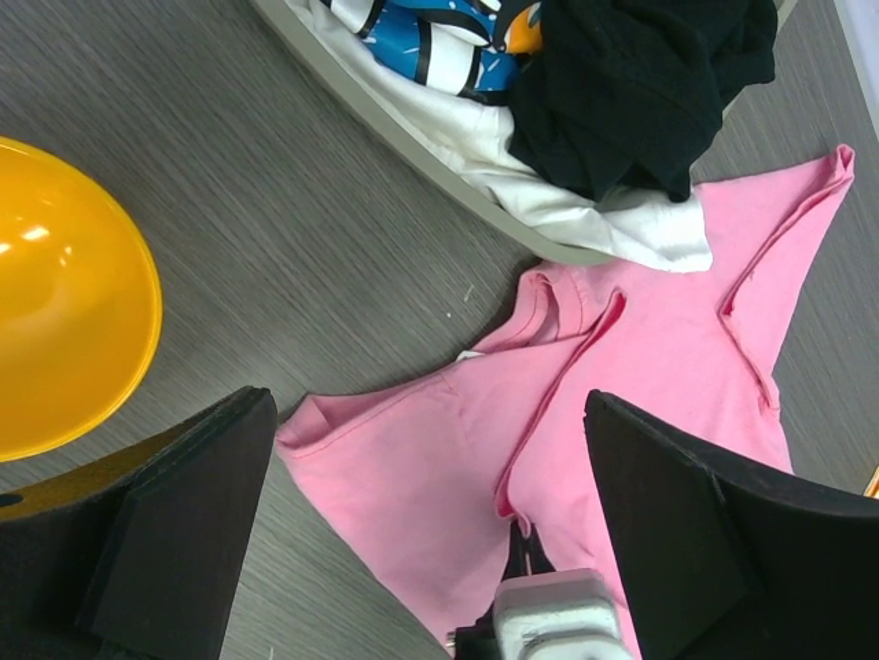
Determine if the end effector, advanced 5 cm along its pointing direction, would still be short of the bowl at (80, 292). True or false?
True.
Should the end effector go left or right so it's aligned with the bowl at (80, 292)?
Left, I think.
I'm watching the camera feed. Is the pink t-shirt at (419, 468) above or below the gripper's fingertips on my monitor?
The pink t-shirt at (419, 468) appears below the gripper's fingertips in the photo.
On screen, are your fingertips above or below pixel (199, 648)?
The fingertips appear above pixel (199, 648) in the picture.
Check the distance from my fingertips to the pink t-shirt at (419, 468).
Something like 17.5 cm.
